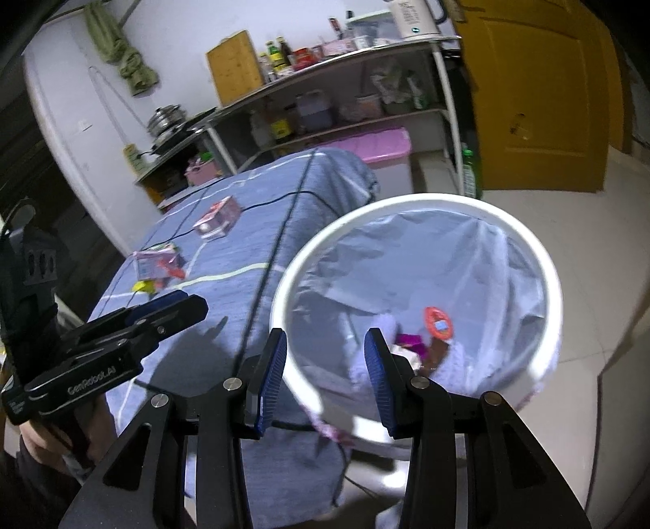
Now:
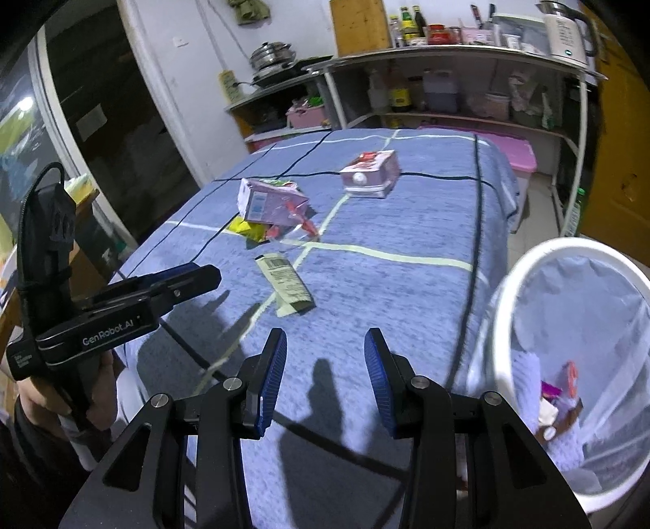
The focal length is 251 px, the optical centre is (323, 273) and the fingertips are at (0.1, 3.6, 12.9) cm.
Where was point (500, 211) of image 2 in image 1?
[323, 209]
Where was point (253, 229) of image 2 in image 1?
[148, 286]
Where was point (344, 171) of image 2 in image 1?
[195, 226]
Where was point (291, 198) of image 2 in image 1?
[164, 256]
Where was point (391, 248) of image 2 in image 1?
[221, 271]
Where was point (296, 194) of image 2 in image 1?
[168, 253]
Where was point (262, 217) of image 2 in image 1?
[149, 276]
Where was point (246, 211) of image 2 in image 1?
[138, 274]
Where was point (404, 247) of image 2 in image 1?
[229, 267]
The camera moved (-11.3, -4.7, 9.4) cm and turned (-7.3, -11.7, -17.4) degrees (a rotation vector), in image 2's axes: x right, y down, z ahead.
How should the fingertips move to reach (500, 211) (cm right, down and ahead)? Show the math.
Match in image 1: (323, 209)
Lens distortion: too large to triangulate
Depth: about 23.3 cm
Right of the camera: about 20.7 cm
Down from the camera: about -7.3 cm
Offset = (right, down, depth) - fingertips = (20.7, -7.3, 23.3) - (0.1, 3.6, 12.9) = (20.6, -10.9, 10.4) cm
Between the fingers? no
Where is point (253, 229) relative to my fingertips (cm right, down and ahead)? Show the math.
Match in image 1: (148, 286)
Lens distortion: too large to triangulate
Depth: about 26.8 cm
Right of the camera: about -7.7 cm
Down from the camera: about -4.9 cm
Offset = (right, down, depth) - fingertips = (-7.7, -4.9, 26.8) - (0.1, 3.6, 12.9) = (-7.8, -8.5, 13.9) cm
Between the fingers? no
